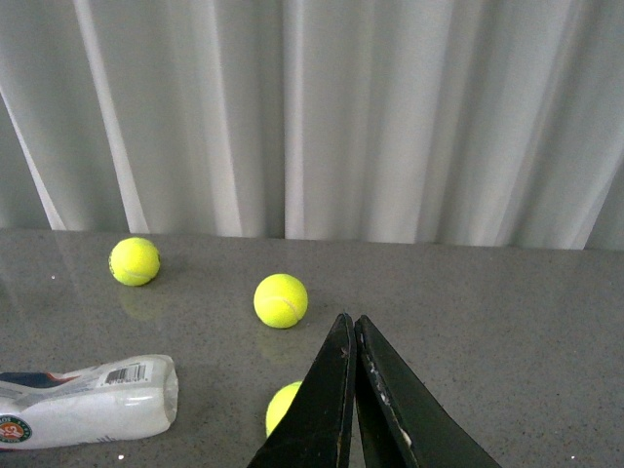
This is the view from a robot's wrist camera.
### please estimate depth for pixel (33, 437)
I'd say 31.5 cm.

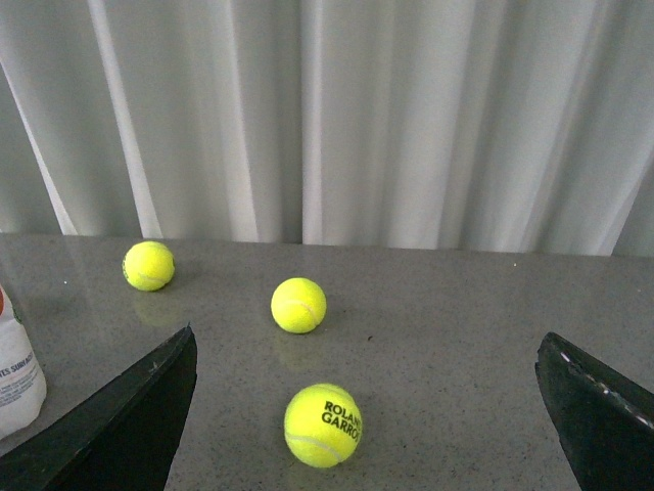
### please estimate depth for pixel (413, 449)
I'd say 37.5 cm.

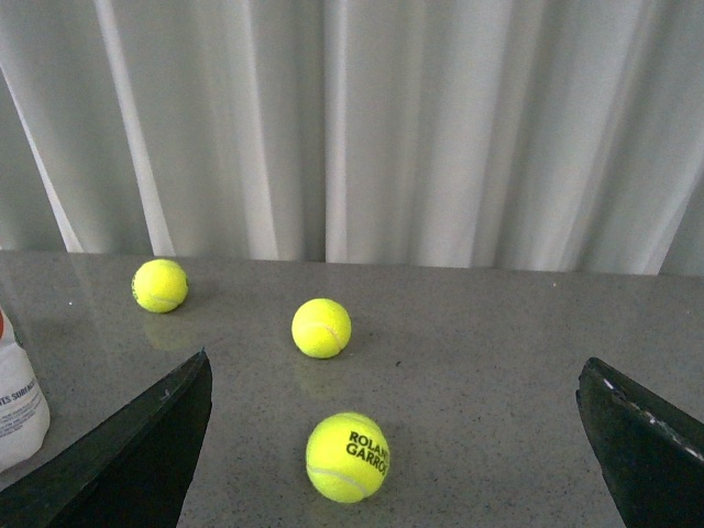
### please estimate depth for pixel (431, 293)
I'd say 63.8 cm.

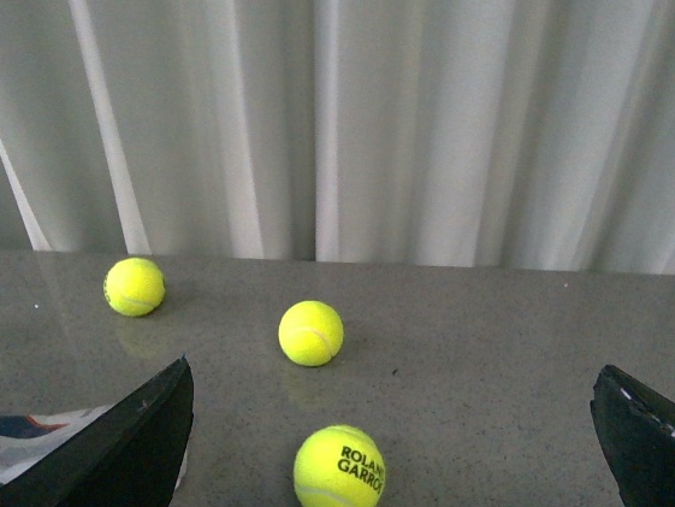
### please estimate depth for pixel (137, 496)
I'd say 7.8 cm.

